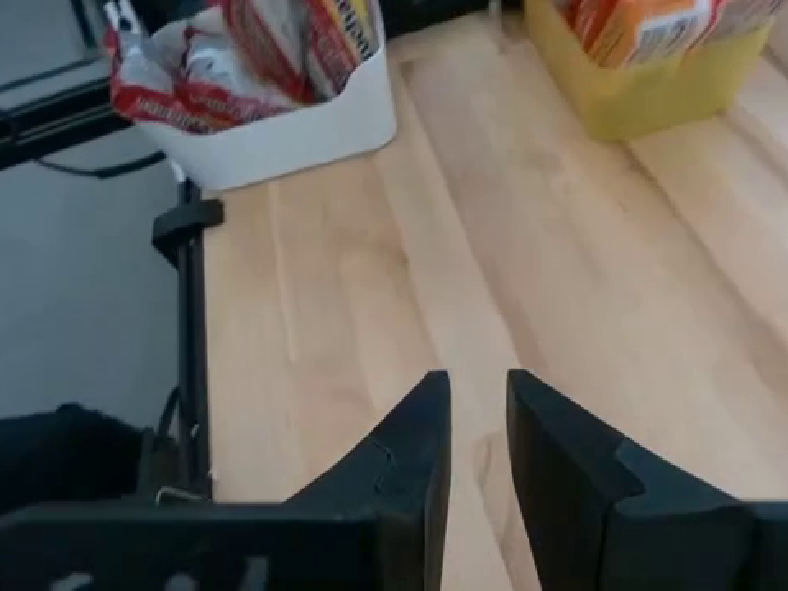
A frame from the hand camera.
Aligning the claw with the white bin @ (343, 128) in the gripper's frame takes 0.082 meters left and 0.033 meters up.
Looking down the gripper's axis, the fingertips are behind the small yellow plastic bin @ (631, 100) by 0.294 meters.
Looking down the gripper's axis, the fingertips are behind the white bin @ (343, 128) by 0.345 meters.
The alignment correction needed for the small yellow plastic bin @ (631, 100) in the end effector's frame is 0.125 meters right and 0.055 meters up.
